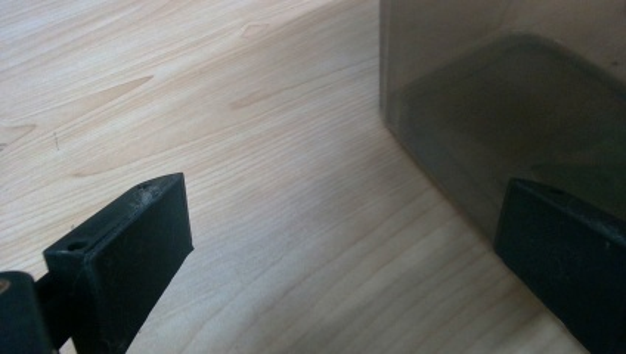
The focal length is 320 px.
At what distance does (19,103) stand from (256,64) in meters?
0.150

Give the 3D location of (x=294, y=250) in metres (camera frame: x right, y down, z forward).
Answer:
(-0.007, 0.032, 0.140)

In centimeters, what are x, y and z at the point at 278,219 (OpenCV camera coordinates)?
(-1.5, 2.0, 14.8)

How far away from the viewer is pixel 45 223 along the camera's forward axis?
0.156m

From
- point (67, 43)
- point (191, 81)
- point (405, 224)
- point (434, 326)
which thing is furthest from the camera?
point (67, 43)

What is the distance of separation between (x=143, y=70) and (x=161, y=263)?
17.7 cm

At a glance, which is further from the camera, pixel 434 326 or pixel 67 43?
pixel 67 43

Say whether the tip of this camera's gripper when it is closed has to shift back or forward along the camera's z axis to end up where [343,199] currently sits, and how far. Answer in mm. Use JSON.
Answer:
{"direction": "forward", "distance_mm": 38}

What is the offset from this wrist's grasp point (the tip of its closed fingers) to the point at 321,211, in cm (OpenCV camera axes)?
(-0.6, 1.0, 3.5)

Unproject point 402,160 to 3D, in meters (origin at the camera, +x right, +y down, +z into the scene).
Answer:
(0.045, -0.008, 0.158)

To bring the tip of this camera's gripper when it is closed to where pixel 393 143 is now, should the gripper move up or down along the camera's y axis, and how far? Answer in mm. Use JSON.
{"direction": "up", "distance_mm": 23}

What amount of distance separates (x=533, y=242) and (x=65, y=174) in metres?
0.207

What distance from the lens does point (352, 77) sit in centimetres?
18.8

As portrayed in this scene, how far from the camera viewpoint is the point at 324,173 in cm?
15.8

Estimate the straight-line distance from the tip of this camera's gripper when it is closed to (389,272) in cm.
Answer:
4.4

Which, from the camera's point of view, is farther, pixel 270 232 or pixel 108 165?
pixel 108 165

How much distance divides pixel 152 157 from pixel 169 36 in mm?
102

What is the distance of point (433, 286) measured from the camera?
12.9cm

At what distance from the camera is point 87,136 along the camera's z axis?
18.1cm

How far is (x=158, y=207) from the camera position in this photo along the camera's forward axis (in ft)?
0.233

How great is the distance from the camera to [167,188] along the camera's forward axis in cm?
7.5

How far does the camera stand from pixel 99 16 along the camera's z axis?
240mm

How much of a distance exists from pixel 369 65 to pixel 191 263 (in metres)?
0.146

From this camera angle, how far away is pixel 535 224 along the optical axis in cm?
7.4

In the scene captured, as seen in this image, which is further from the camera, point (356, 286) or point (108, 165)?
point (108, 165)

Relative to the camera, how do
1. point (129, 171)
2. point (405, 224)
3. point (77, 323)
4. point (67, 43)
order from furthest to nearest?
point (67, 43) > point (129, 171) > point (405, 224) > point (77, 323)

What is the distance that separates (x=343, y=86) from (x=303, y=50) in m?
0.040
